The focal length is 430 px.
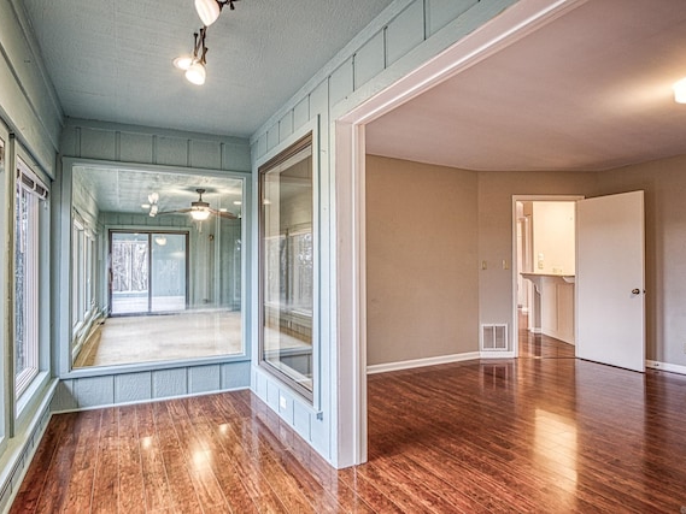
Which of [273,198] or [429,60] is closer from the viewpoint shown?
[429,60]

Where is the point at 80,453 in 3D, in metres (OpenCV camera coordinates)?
(-1.76, 1.31, 2.80)

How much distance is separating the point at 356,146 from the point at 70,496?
2.58 m

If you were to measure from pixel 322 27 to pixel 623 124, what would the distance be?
3.13 metres

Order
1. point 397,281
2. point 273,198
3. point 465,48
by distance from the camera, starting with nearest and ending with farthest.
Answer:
1. point 465,48
2. point 273,198
3. point 397,281

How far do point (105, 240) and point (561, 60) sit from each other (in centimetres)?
426

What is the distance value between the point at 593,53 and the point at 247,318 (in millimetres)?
3589

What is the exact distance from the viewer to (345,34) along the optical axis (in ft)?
7.92

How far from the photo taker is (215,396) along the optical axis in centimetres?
404

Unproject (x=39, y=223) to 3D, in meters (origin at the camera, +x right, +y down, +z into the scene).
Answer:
(-2.48, -0.28, 3.40)

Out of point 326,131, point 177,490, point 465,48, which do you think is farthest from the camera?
point 326,131

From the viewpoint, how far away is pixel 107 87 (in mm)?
3058

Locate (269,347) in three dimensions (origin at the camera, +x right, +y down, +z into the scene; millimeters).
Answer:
(-696, 852, 3992)

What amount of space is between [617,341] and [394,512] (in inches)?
173

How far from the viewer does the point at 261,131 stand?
13.2ft

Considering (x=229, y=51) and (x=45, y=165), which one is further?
(x=45, y=165)

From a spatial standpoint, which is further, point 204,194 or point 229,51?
point 204,194

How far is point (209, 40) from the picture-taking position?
2444 mm

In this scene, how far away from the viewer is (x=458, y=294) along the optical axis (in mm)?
5566

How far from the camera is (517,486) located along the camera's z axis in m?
2.41

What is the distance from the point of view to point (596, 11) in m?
2.19

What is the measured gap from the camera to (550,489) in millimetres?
2395

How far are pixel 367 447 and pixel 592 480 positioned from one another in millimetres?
1313
